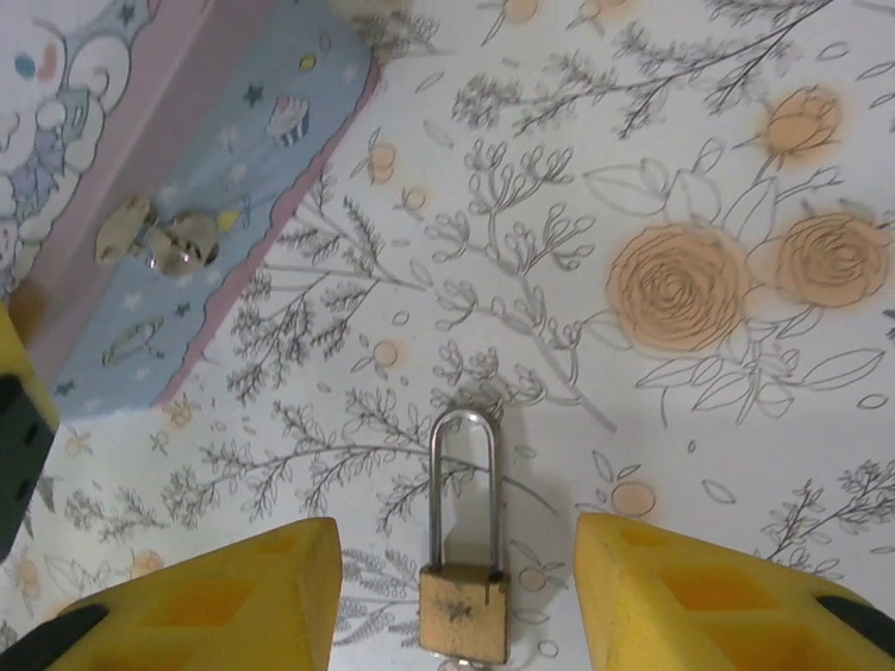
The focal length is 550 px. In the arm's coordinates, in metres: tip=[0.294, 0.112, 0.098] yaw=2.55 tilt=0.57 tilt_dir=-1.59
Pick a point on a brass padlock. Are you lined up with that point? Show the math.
Brass padlock: at (464, 597)
Going straight down, the gripper lands at: (544, 452)
Error right in the image ≈ -0.024 m
Error up in the image ≈ -0.045 m
Image right, in the arm's axes = (cos(yaw), sin(yaw)) = (cos(2.55), sin(2.55)) = (-0.830, 0.558)
Image up, in the arm's axes = (-sin(yaw), cos(yaw)) = (-0.558, -0.830)
Move = error right × image right + error up × image up = -0.024 × (-0.830, 0.558) + (-0.045) × (-0.558, -0.830) = (0.045, 0.024) m
New position = tip + move = (0.294, 0.112) + (0.045, 0.024) = (0.339, 0.136) m
Length of the move = √(0.045² + 0.024²) = 0.051 m
Lined up (within 0.02 m)? 0.051 ≥ 0.02, so no
